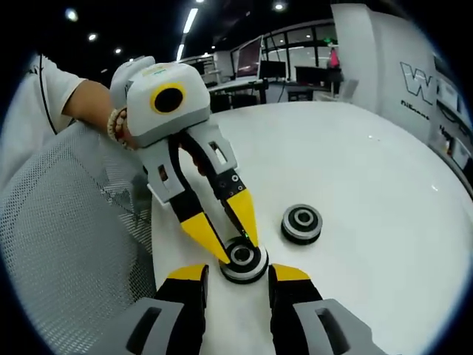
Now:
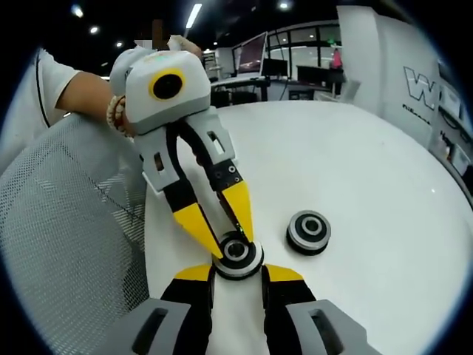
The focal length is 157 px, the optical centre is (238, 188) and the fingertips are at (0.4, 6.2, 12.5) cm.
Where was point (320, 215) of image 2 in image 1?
[312, 208]
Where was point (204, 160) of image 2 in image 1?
[207, 170]
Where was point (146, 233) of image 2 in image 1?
[154, 239]
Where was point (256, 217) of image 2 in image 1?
[259, 222]
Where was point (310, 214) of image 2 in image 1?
[302, 207]
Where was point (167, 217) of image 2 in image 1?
[173, 223]
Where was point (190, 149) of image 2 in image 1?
[191, 159]
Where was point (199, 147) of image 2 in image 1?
[200, 157]
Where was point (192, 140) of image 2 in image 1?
[194, 151]
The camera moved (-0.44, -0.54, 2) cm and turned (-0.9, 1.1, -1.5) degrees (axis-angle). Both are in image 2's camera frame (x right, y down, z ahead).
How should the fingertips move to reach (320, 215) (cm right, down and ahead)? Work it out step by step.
Match in image 1: (312, 208)
Lens distortion: too large to triangulate
Depth ≈ 14.0 cm
Right of the camera ≈ 8.1 cm
Down from the camera ≈ 2.7 cm
From the fingertips = (right, down, depth) − fingertips = (8.1, 2.7, 14.0) − (0.4, 6.2, 12.5) = (7.7, -3.5, 1.5) cm
Is that point where the fingertips would close? no
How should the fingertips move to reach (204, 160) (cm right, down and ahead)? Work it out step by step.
Match in image 1: (207, 170)
Lens distortion: small
Corrected for the turn = (207, 170) rotated by (0.9, -1.1, 1.5) degrees = (204, 167)
Shift in y = 167 − 160 = 7 px, too small to triangulate
Depth ≈ 13.5 cm
Right of the camera ≈ -3.1 cm
Down from the camera ≈ -2.4 cm
From the fingertips = (right, down, depth) − fingertips = (-3.1, -2.4, 13.5) − (0.4, 6.2, 12.5) = (-3.5, -8.6, 1.0) cm
Is that point where the fingertips would close? no
